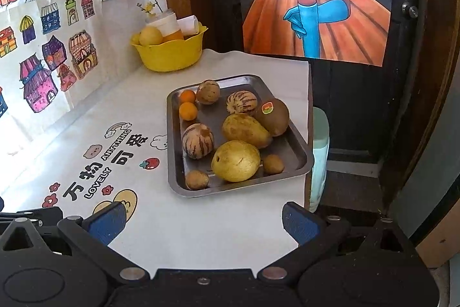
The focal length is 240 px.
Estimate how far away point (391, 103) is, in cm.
82.8
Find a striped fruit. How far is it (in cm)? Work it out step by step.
Pixel: (198, 137)
Endpoints: (183, 150), (211, 132)
Apparent size = √((211 - 183)² + (150 - 132)²) = 33 px
Real size ≈ 4.8 cm
Distance from the camera = focal length · real size / apparent size = 240 · 4.8 / 33 = 34.9 cm
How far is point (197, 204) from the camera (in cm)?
29.9
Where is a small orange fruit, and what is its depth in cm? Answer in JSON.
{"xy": [187, 108], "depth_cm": 43.2}
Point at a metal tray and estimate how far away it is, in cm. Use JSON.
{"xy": [290, 146], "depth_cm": 35.4}
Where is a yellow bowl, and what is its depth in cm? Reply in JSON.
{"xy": [178, 54], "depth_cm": 57.5}
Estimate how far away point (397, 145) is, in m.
0.851
